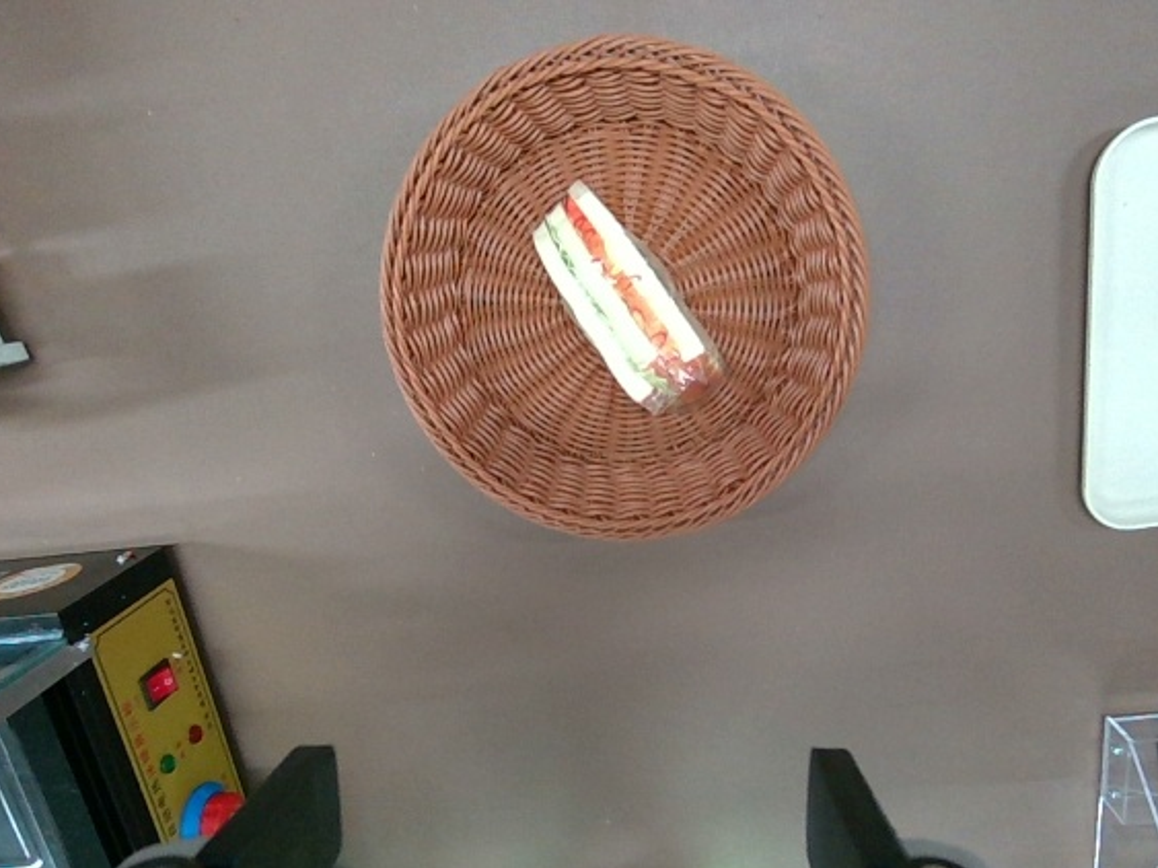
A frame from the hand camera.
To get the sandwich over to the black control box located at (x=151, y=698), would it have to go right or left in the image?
left
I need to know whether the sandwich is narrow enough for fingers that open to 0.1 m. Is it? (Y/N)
Y
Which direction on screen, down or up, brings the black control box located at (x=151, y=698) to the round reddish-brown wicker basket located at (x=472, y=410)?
up
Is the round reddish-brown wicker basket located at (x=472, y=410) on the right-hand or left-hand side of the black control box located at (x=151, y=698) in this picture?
right
